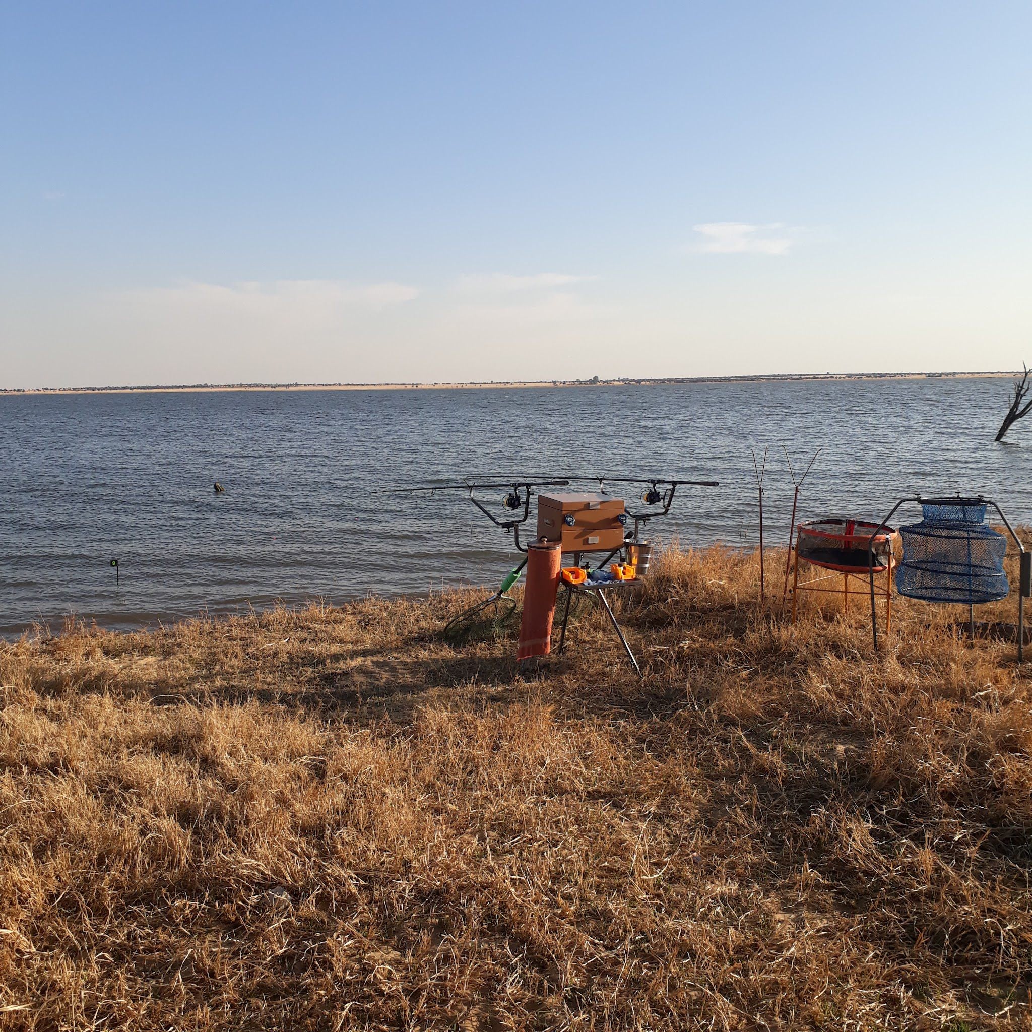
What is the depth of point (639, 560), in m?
6.21
